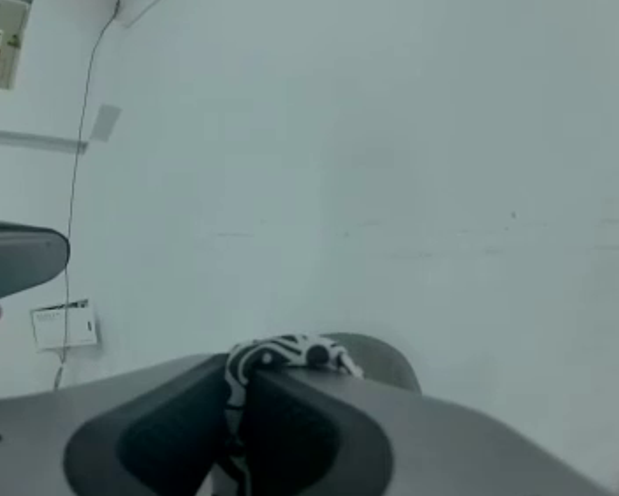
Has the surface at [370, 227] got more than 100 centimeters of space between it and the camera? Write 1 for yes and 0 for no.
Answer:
0
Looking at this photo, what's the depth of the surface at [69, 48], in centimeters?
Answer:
74.2 centimeters
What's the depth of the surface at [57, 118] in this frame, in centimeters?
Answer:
76.7 centimeters
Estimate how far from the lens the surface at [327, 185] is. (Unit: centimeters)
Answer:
66.1 centimeters
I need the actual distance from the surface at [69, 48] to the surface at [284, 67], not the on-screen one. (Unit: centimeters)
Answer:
119.8 centimeters
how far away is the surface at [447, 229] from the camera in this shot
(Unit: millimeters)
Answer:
579 millimeters
